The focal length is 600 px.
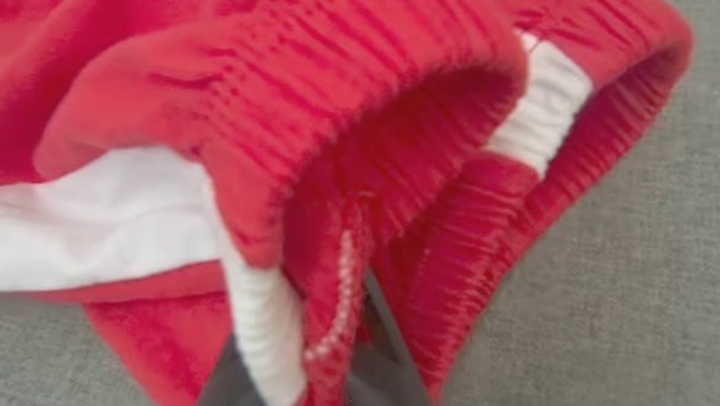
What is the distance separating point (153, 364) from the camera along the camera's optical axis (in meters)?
0.132

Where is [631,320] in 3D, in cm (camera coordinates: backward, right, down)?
(-12.0, 5.4, 2.3)

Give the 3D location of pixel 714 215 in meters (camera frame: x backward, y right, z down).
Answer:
(-0.127, 0.074, 0.003)

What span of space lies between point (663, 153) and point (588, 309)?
1.65 inches

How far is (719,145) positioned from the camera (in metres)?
0.136

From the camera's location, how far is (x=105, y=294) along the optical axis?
0.136 meters

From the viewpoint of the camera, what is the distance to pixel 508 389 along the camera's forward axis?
0.118m

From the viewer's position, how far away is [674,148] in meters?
0.137

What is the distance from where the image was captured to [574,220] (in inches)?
5.21

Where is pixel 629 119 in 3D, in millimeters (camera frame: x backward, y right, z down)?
(-121, 53, -16)

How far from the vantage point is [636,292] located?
0.122 meters

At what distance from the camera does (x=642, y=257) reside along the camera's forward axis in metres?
0.126

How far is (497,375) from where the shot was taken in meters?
0.120

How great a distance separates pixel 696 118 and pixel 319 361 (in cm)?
11.3
